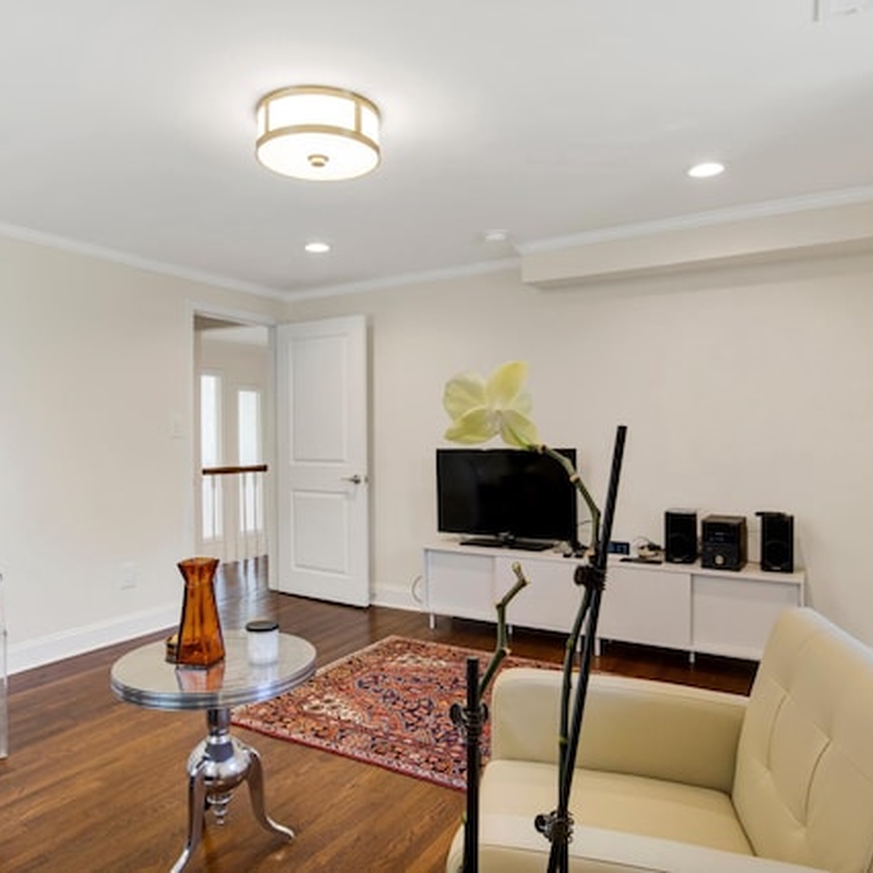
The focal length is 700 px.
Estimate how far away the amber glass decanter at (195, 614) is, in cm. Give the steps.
Edge pixels: (196, 557), (195, 668)
Physical span ≈ 33.7 cm
Span in pixels = sqrt((196 - 195)^2 + (668 - 557)^2) = 111 px
Depth = focal length * physical span / span in pixels = 700 * 33.7 / 111 = 212.5 cm
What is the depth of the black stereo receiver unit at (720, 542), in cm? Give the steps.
Edge pixels: (723, 515), (723, 570)
Physical span ≈ 27.9 cm
Span in pixels = 570 - 515 = 55 px
Depth = focal length * physical span / span in pixels = 700 * 27.9 / 55 = 355.1 cm
